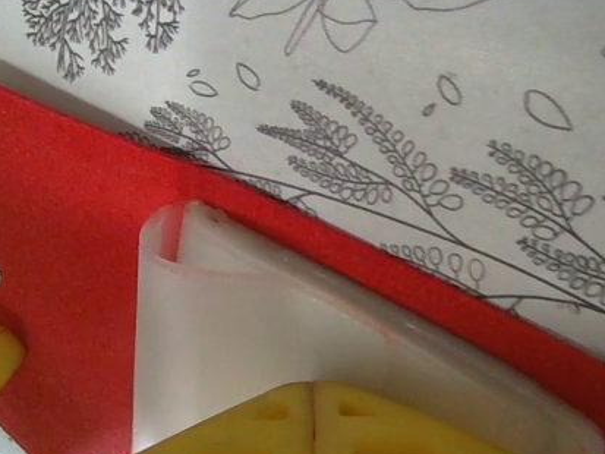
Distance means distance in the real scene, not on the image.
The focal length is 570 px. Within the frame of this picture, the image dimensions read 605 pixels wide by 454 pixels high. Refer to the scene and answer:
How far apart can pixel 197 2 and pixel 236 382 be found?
0.07m

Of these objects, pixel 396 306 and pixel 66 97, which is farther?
pixel 66 97

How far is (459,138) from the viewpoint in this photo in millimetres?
80

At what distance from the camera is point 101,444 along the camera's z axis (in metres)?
0.14

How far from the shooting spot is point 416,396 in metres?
0.09

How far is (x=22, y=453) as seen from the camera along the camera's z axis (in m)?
0.17

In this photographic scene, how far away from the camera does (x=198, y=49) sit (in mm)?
99

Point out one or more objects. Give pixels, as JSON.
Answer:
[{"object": "clear pocket", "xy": [258, 325]}]

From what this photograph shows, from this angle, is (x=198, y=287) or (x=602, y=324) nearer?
(x=602, y=324)

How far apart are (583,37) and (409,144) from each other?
2.7 cm

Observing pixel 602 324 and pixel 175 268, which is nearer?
pixel 602 324

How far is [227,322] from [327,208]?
2.6cm

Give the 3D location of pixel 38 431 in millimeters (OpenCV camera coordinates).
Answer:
(-72, 56, 160)

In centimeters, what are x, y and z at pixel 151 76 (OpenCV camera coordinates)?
(-2.9, -2.8, 10.7)

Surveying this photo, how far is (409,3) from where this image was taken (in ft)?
0.26

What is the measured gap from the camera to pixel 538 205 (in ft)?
0.25

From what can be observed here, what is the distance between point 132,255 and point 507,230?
7.4 centimetres

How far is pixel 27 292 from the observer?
5.59 inches
